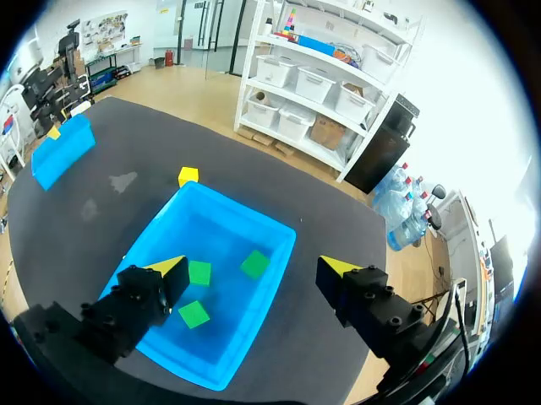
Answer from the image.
The surface at (267,264) sits 25.1 cm from the camera.
The depth of the surface at (404,272) is 105.5 cm.
Of the surface at (149,121) and the surface at (293,248), nearest the camera position is the surface at (293,248).
Of the surface at (352,315) and the surface at (248,142), the lower depth value goes to the surface at (352,315).
Going straight from the surface at (267,264) to the surface at (270,231) covers 5.5 cm.
The surface at (270,231) sits 23.9 cm from the camera.
